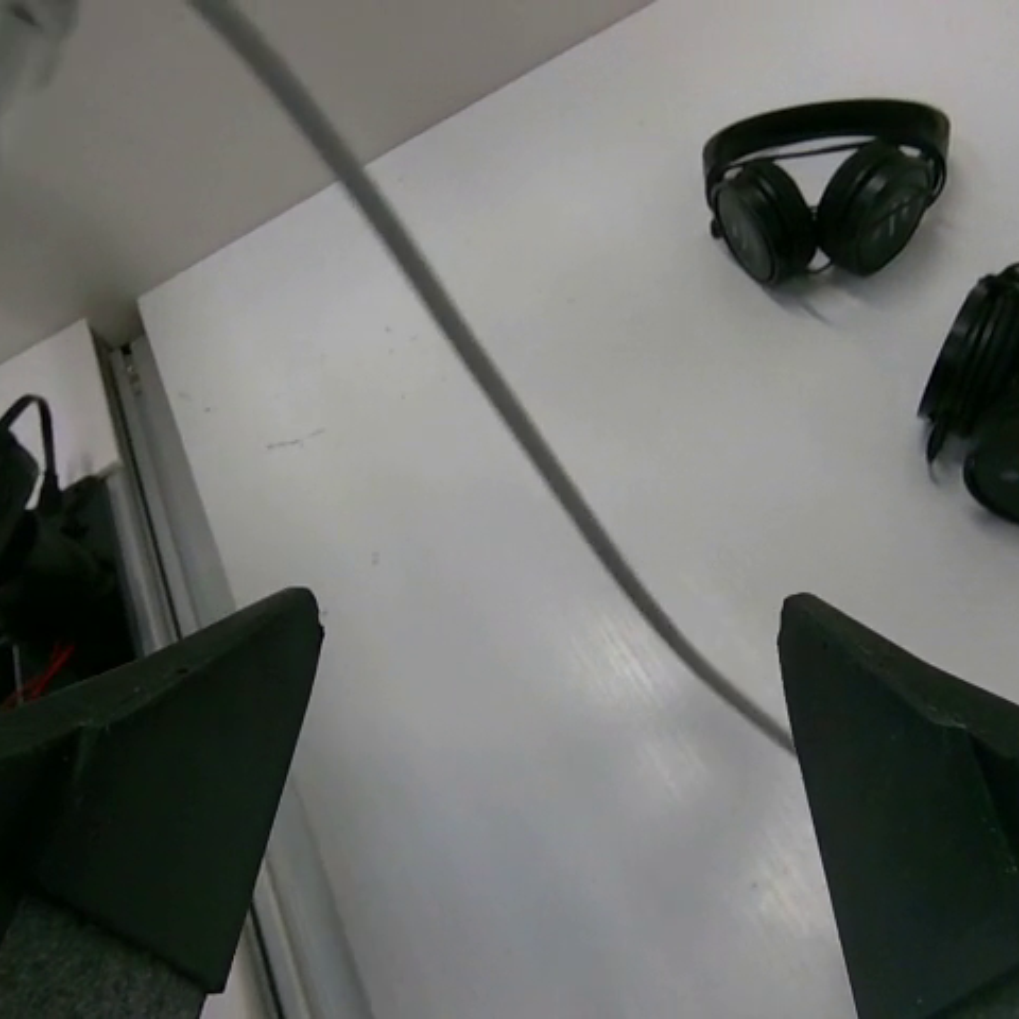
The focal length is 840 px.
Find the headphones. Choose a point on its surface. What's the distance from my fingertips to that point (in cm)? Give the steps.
Where the fingertips would meet: pixel (544, 610), depth ≈ 14.9 cm
Headphones: pixel (882, 192), depth ≈ 44.2 cm
Ahead = object depth - fingertip depth = 44.2 - 14.9 = 29.3 cm
Right of the fingertips ≈ 16.9 cm
Down from the fingertips ≈ -18.5 cm
Distance = sqrt(ahead^2 + right^2 + down^2) = sqrt(29.3^2 + 16.9^2 + (-18.5)^2) = 38.6 cm
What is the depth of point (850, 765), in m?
0.111
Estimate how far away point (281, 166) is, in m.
0.683
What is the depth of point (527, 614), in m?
0.421
